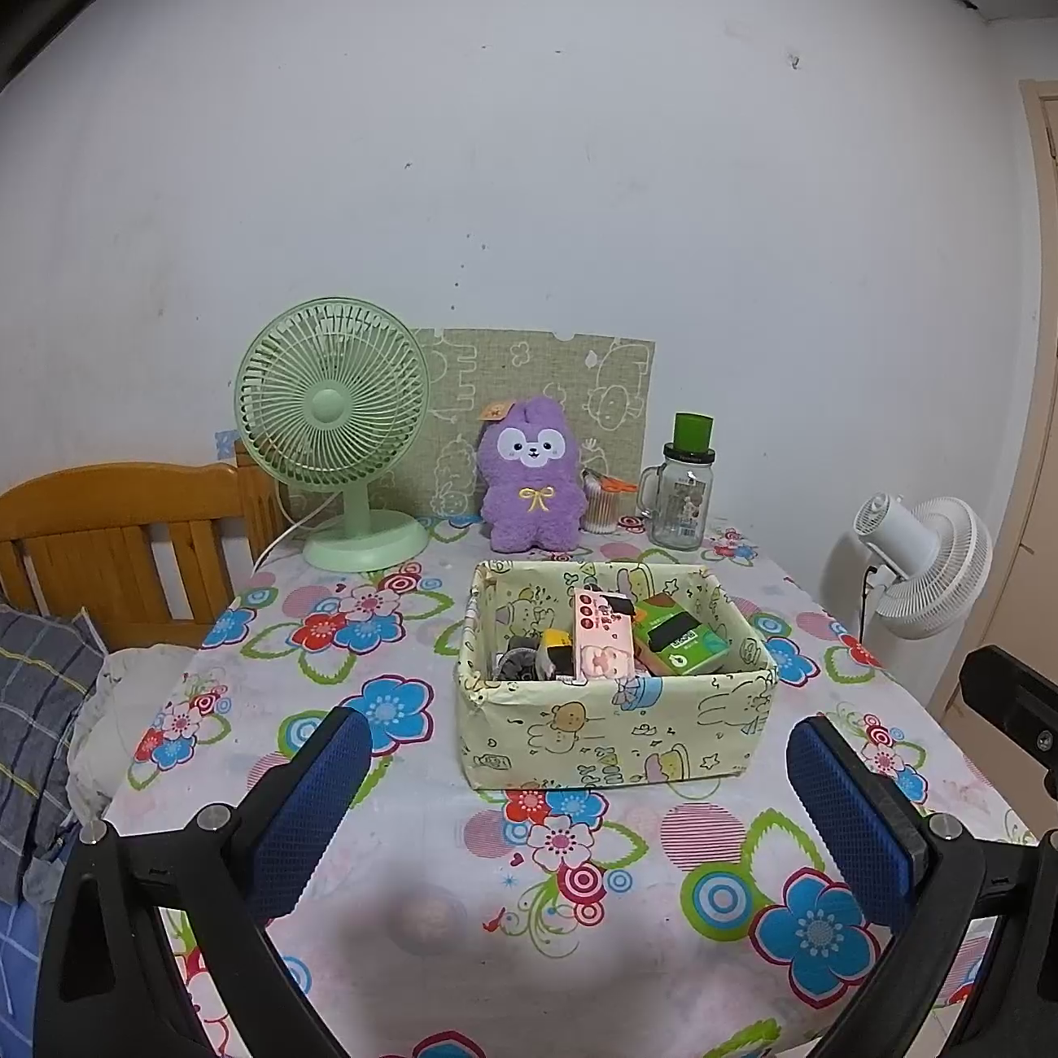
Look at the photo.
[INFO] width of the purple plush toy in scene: 12 centimeters
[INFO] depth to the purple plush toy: 64 centimeters
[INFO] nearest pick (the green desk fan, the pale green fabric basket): the pale green fabric basket
